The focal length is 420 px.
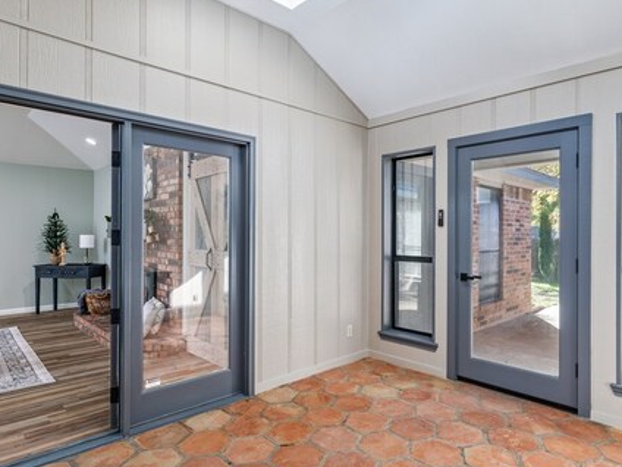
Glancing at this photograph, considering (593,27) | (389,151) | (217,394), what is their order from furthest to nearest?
(389,151)
(217,394)
(593,27)

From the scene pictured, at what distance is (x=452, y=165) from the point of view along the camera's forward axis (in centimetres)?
371

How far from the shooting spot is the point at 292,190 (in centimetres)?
379

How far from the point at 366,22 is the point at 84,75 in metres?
2.07

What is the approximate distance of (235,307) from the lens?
3.52 m

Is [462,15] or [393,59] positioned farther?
[393,59]

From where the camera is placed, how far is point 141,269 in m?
2.98

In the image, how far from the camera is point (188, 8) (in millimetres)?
3117

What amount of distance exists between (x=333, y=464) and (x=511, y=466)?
102 cm

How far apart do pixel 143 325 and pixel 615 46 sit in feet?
12.4

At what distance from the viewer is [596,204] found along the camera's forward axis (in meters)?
2.87

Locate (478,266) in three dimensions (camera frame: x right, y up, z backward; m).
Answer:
(1.48, -0.29, -3.60)

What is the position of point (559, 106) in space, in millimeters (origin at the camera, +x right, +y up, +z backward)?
(1867, 952, -3039)

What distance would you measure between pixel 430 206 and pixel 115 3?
2967 mm

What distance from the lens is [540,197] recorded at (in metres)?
3.22

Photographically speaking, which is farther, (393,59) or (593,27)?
(393,59)

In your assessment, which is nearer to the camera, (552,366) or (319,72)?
(552,366)

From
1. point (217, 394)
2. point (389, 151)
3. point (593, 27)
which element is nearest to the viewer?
point (593, 27)

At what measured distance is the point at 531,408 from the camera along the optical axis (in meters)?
3.10

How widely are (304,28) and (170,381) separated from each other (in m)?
3.02

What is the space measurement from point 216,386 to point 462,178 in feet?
8.89

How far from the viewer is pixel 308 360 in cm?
390

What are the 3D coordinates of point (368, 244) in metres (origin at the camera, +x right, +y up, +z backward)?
(0.63, -0.12, -4.44)
